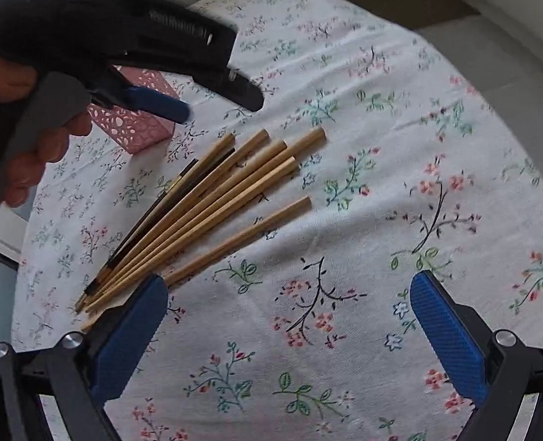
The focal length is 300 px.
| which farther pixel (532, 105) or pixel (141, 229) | pixel (532, 105) |
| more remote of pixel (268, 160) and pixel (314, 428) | pixel (268, 160) |
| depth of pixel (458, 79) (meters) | 0.189 |
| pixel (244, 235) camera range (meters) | 0.206 |
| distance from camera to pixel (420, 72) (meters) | 0.206 |
